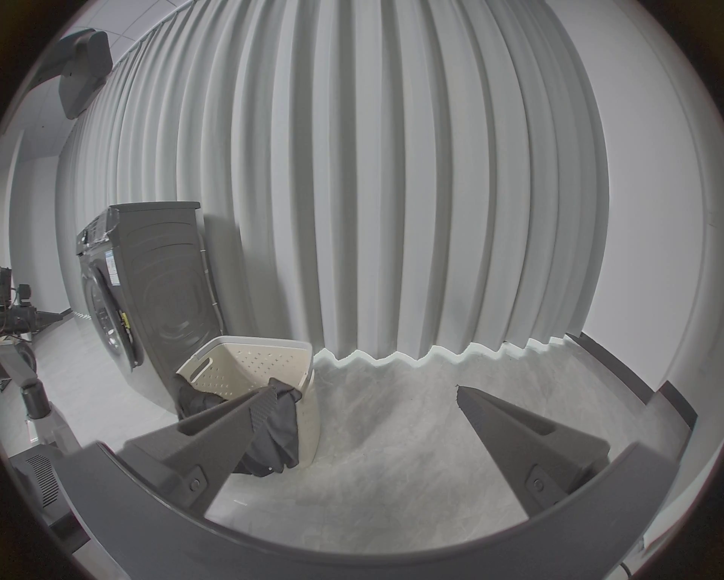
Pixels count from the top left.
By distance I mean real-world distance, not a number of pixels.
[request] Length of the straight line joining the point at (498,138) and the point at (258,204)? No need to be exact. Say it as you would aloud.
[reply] one hundred fourteen centimetres
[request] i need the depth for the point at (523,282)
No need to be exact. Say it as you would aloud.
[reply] eighty-four centimetres
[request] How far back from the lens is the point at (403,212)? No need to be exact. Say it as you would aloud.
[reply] eighty centimetres
